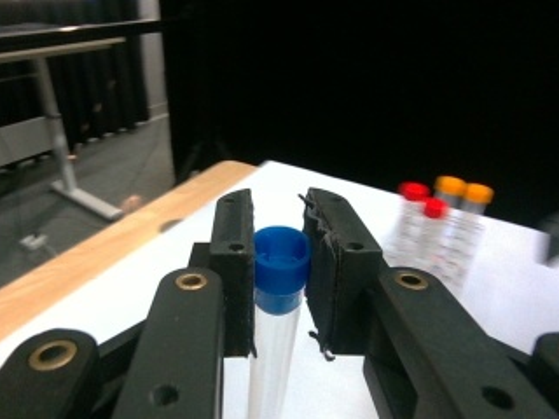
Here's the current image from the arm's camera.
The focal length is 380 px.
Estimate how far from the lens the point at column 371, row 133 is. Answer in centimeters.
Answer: 111.2 centimeters, roughly.
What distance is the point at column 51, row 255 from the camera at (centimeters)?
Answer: 138.4 centimeters, roughly.
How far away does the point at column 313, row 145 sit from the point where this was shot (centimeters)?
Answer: The depth is 127.0 centimeters.
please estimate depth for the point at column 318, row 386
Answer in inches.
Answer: Roughly 12.8 inches.
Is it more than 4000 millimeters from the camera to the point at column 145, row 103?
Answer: nope
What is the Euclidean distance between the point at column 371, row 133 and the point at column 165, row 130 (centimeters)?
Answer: Around 186.0 centimeters.
